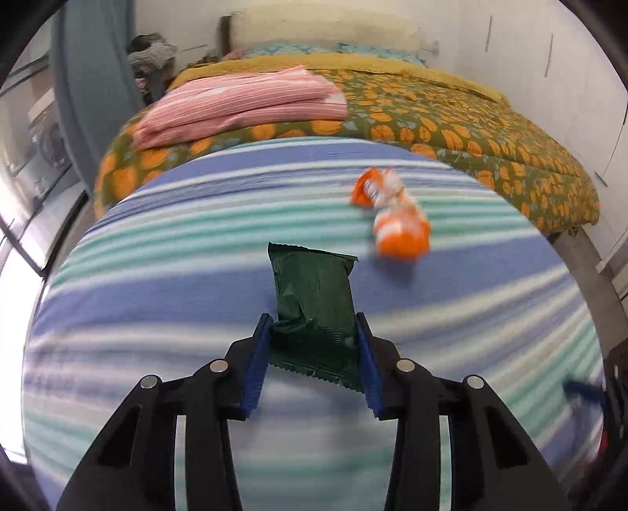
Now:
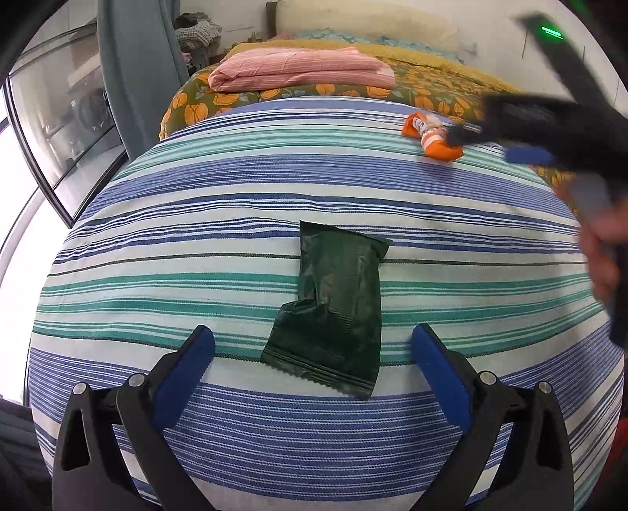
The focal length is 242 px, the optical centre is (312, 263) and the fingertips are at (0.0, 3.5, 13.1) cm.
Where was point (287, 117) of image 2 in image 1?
[211, 193]
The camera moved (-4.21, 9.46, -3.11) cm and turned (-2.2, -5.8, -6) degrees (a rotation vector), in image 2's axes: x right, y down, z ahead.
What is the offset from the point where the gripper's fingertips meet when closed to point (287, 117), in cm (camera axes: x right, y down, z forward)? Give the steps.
Same point in image 1: (211, 193)
Lens distortion: too large to triangulate
Depth ≈ 26.9 cm
Right of the camera ≈ -3.3 cm
Down from the camera ≈ -18.8 cm
From the fingertips = (right, down, depth) − fingertips = (-3.3, -18.8, 26.9) − (0.0, 3.5, 13.1) = (-3.3, -22.3, 13.8) cm
Would closing now pinch that exact spot? no
